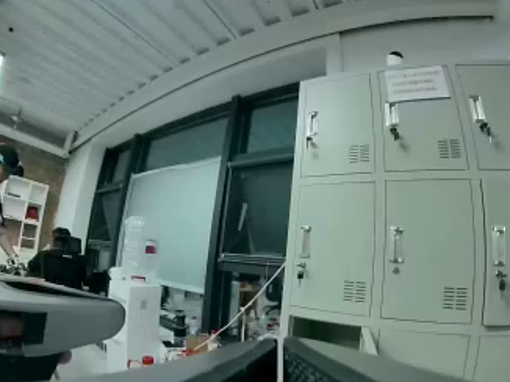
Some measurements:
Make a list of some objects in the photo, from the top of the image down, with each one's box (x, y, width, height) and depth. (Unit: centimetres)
- grey metal locker cabinet: [377, 72, 91, 99], 66.1 cm
- grey metal locker cabinet: [302, 75, 72, 102], 81.3 cm
- whiteboard: [125, 158, 96, 136], 218.6 cm
- grey metal locker cabinet: [380, 180, 96, 144], 60.8 cm
- grey metal locker cabinet: [288, 182, 86, 134], 73.3 cm
- grey metal locker cabinet: [377, 329, 92, 48], 52.1 cm

